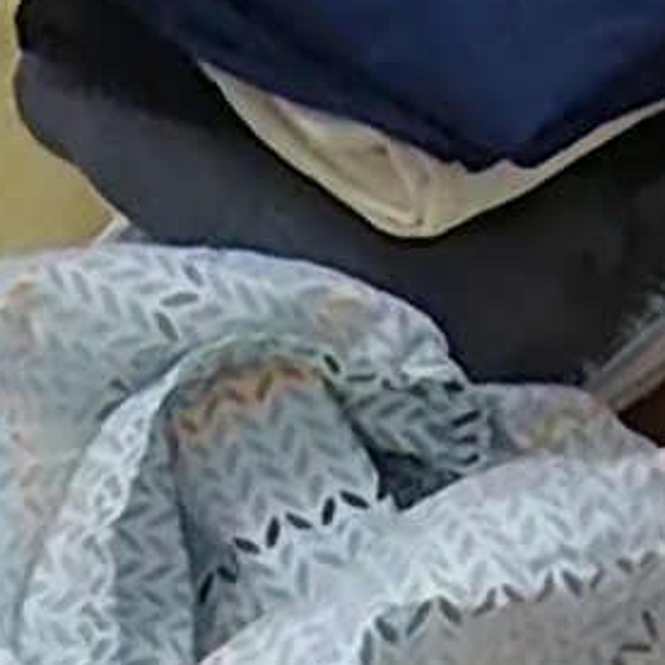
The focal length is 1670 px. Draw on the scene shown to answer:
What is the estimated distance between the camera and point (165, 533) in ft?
1.98

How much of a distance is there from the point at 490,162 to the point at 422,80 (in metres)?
0.03

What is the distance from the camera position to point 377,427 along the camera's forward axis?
0.61 metres

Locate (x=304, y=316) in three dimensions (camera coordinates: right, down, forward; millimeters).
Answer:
(-10, -5, 585)

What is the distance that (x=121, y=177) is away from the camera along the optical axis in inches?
27.69

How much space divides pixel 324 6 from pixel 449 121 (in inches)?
2.32

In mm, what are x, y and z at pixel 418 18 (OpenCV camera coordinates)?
(28, -101, 538)

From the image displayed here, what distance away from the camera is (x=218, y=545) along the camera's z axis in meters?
0.61

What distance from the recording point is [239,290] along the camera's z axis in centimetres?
58.5

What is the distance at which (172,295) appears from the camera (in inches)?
22.92

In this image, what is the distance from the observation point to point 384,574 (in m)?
0.51

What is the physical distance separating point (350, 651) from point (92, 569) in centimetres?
10.7

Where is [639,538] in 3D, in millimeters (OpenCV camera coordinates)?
(99, 67, 535)

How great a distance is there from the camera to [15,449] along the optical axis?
0.57m

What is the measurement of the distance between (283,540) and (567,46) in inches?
7.85

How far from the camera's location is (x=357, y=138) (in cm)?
56.0
